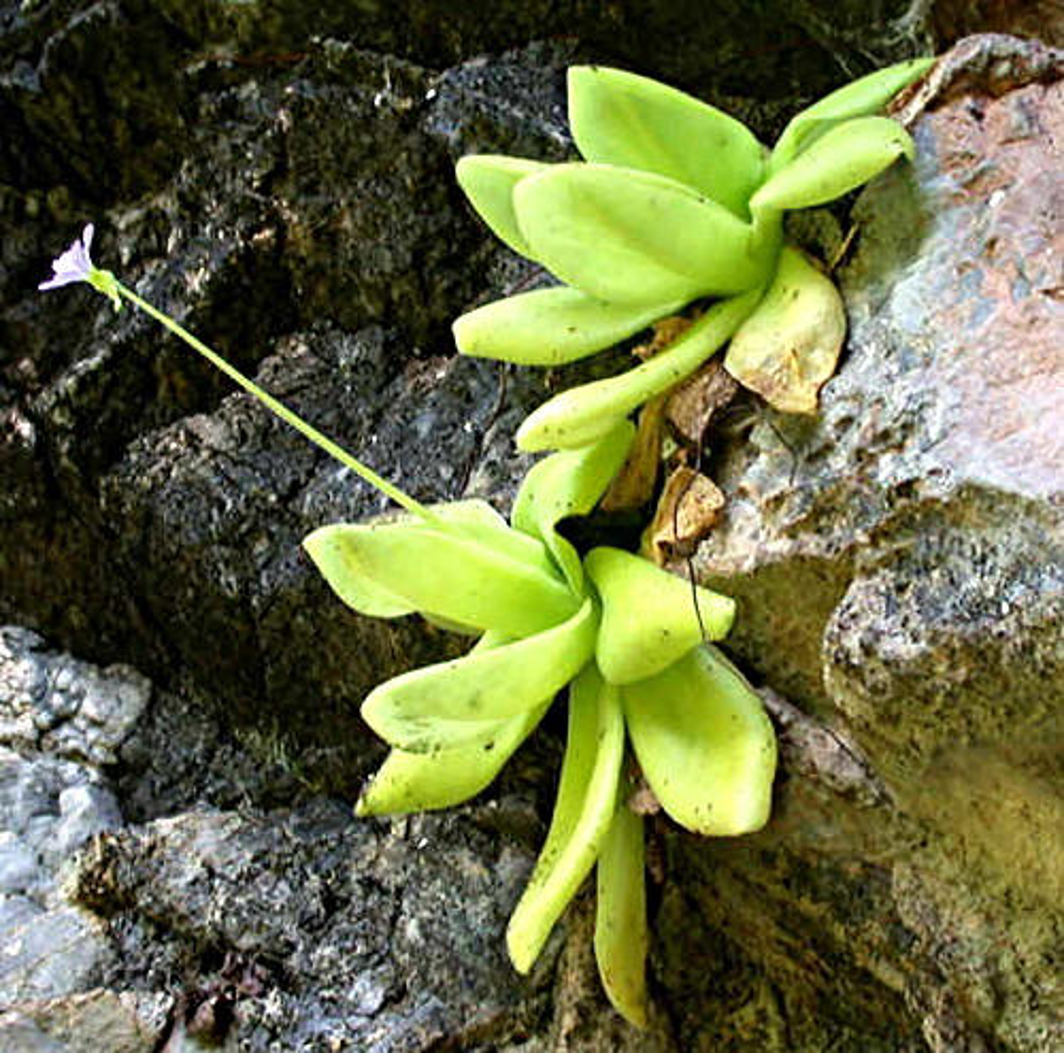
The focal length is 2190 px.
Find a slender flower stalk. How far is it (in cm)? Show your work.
Location: (115, 292)
Edges: (64, 254), (447, 526)
Size in pixels = √((447 - 64)² + (526 - 254)²) = 470 px
True size ≈ 12.4 cm
Depth = focal length · true size / size in pixels = 2190 · 12.4 / 470 = 57.8 cm
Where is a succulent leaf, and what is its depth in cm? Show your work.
Location: (573, 815)
Edges: (526, 971), (611, 686)
Size in pixels = √((611 - 526)² + (971 - 686)²) = 297 px
True size ≈ 7.9 cm
Depth = focal length · true size / size in pixels = 2190 · 7.9 / 297 = 58.3 cm
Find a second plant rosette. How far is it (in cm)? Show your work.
Location: (535, 662)
Edges: (441, 505), (645, 1003)
Size in pixels = √((645 - 441)² + (1003 - 505)²) = 538 px
True size ≈ 14.2 cm
Depth = focal length · true size / size in pixels = 2190 · 14.2 / 538 = 57.8 cm
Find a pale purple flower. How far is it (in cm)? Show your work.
Location: (84, 269)
Edges: (60, 256), (120, 294)
Size in pixels = √((120 - 60)² + (294 - 256)²) = 71 px
True size ≈ 1.9 cm
Depth = focal length · true size / size in pixels = 2190 · 1.9 / 71 = 58.6 cm
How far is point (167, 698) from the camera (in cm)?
75.0
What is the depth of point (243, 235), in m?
0.741
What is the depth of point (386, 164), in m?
0.723
